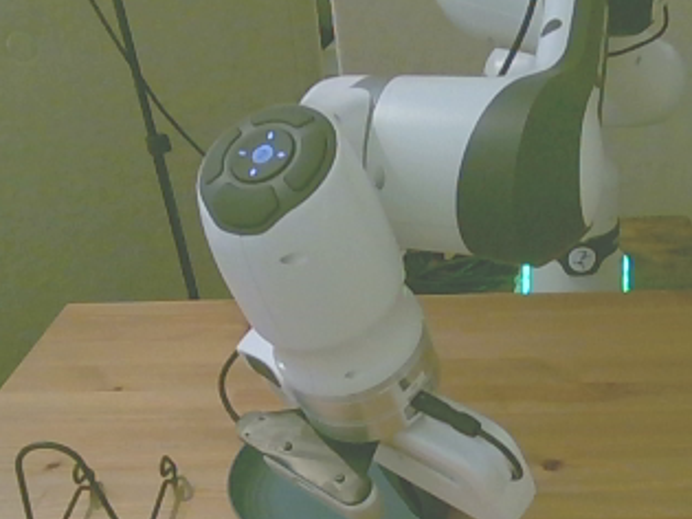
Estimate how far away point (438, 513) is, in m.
0.625
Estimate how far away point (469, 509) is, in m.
0.516
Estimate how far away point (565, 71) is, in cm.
43.6
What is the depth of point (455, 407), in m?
0.494
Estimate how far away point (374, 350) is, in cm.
44.3
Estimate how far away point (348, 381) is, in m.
0.449
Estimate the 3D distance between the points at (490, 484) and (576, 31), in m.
0.258
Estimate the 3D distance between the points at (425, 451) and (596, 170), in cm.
18.3
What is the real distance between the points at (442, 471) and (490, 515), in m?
0.038
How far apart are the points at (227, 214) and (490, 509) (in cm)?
22.4
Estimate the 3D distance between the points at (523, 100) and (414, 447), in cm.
20.4
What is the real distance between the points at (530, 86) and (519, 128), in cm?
2.7
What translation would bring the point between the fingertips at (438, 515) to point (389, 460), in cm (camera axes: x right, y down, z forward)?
-3.0, -5.4, -9.8
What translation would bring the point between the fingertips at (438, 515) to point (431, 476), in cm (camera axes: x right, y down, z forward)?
-0.2, -4.9, -13.3
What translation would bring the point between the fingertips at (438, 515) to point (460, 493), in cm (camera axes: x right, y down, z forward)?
1.5, -4.0, -14.4
